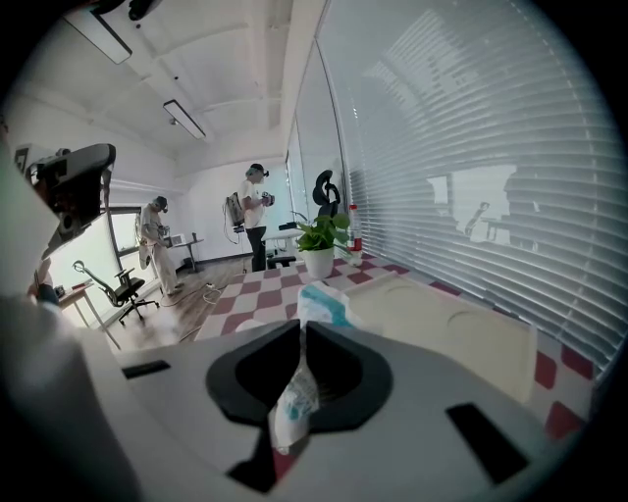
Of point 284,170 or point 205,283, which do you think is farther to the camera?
point 284,170

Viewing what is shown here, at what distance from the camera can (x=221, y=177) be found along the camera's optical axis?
3260mm

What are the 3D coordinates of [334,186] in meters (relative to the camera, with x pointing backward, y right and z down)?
(-0.814, 0.152, -0.370)

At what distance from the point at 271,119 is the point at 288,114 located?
149.3cm

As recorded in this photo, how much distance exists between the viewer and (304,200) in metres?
2.025

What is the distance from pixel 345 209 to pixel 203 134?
3.201 metres

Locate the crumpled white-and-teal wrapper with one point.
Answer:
(294, 403)

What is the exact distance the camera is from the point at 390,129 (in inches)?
16.36

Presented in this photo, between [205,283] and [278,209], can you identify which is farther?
[278,209]

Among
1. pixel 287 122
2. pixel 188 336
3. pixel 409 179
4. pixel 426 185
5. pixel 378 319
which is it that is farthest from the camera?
pixel 287 122

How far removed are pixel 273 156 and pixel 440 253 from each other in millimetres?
4132

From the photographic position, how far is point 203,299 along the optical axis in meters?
1.835

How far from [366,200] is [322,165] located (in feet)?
2.138

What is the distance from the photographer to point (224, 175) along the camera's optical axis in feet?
10.712

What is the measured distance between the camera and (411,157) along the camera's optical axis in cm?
37.5

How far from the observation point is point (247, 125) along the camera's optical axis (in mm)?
2918

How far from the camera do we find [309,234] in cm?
45.8

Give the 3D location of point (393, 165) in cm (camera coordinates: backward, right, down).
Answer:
(-46.1, 32.0, -31.7)
